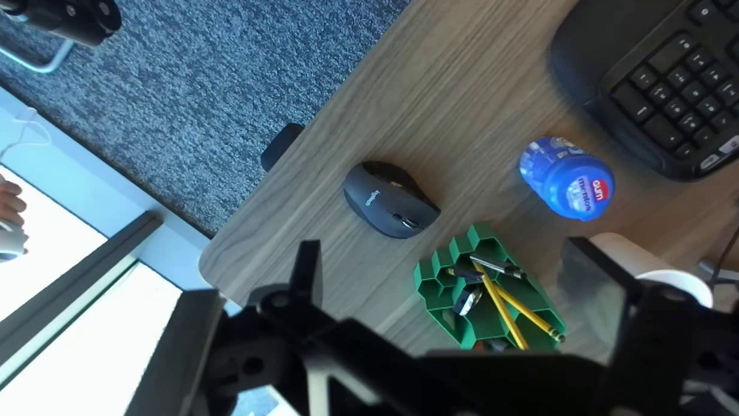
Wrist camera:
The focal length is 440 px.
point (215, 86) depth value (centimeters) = 117
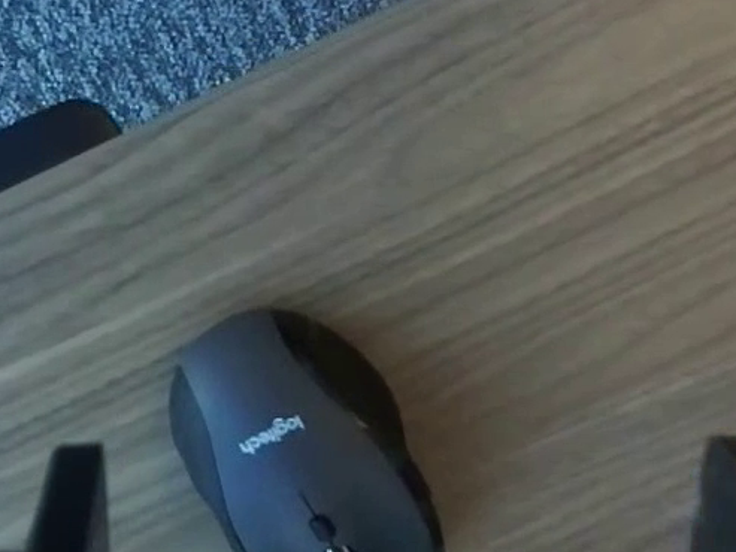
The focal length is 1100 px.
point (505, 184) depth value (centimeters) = 35
